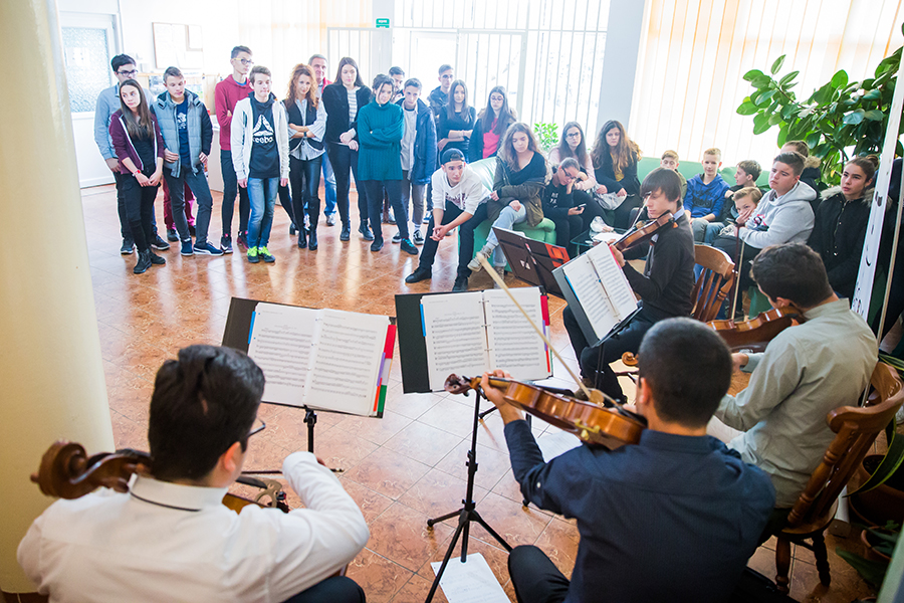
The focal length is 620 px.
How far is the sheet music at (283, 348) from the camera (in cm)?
194.9
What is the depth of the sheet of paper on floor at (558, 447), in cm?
291.6
